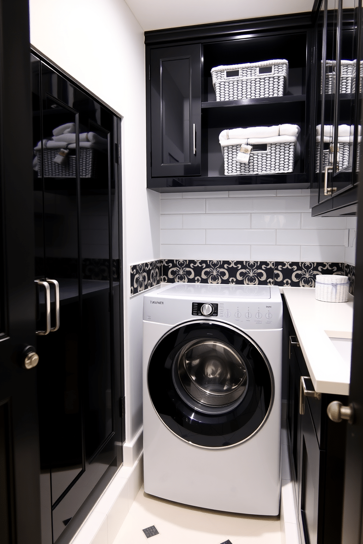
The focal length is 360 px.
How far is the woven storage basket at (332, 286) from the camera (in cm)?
182.6
